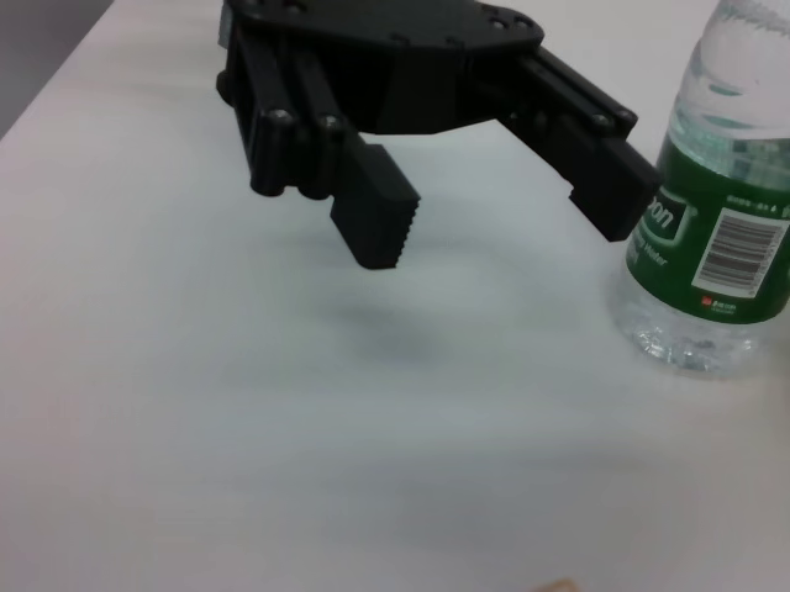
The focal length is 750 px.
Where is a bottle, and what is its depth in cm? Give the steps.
Pixel: (709, 234)
Opposite edges: (701, 37), (701, 370)
Span in pixels = 370 − 37 = 333 px
Actual span ≈ 11.8 cm
Depth = focal length × actual span / span in pixels = 750 × 11.8 / 333 = 26.6 cm
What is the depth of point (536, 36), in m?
0.205
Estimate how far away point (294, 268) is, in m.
0.312
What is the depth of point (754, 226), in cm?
23.6
